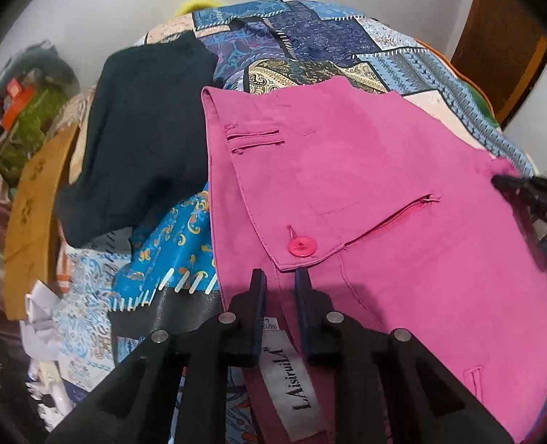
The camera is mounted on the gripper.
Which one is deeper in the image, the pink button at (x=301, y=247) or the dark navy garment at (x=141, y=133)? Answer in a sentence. That's the dark navy garment.
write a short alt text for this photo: black gripper fingers over a pink garment lying on a colorful patchwork bedspread, with a dark piece of fabric beside it.
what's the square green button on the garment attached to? the button is round and red, on pink fabric
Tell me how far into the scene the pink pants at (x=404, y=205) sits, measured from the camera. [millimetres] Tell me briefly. Estimated at 136mm.
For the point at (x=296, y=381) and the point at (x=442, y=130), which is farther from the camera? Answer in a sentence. The more distant is the point at (x=442, y=130).
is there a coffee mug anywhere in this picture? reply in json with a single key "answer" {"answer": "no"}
